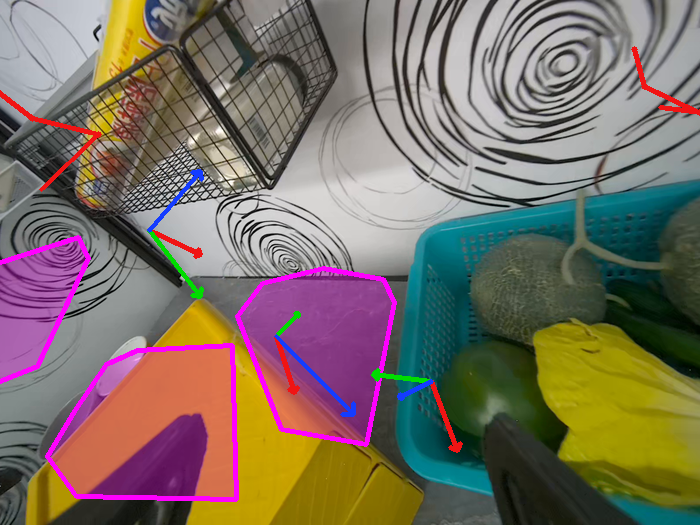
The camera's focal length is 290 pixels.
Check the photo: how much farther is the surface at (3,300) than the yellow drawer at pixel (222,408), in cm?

About 37.3 cm.

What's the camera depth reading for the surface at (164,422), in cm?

About 21.3 cm.

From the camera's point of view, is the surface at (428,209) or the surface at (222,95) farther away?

The surface at (428,209).

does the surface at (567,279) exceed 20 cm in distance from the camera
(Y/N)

Y.

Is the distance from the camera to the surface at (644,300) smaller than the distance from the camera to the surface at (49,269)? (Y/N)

Y.

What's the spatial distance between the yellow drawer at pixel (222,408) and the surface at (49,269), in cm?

About 72.6 cm.

